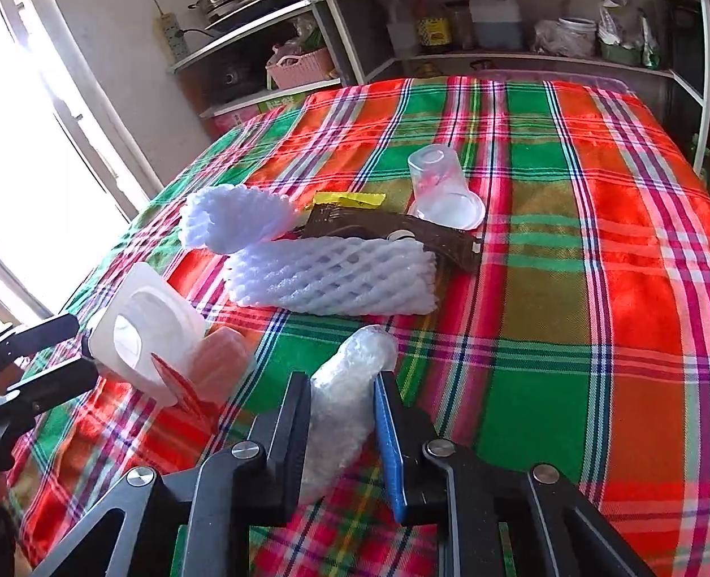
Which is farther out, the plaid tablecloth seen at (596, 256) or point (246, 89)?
point (246, 89)
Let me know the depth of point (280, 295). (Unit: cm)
16.5 centimetres
